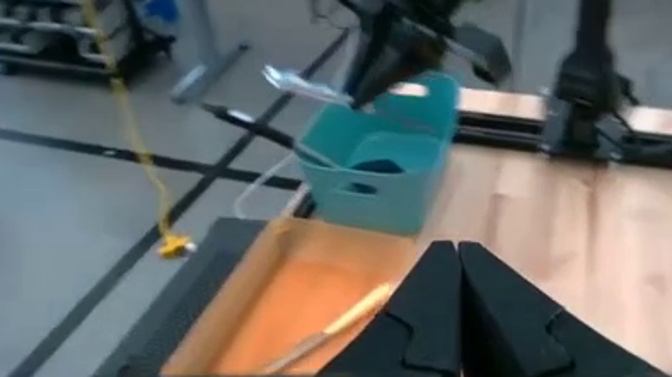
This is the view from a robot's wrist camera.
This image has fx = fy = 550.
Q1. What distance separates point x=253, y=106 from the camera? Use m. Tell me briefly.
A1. The range from the camera to point x=253, y=106 is 2.847 metres.

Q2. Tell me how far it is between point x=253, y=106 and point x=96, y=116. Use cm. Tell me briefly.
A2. The straight-line distance between point x=253, y=106 and point x=96, y=116 is 78.3 centimetres.

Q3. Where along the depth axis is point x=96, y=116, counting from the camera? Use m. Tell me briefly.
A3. The estimated depth of point x=96, y=116 from the camera is 2.916 metres.

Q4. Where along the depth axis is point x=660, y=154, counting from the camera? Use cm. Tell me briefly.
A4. Point x=660, y=154 lies at roughly 77.9 centimetres from the camera.

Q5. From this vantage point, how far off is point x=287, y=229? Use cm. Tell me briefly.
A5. The camera is separated from point x=287, y=229 by 72.2 centimetres.

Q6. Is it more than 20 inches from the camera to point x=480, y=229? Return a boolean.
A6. true

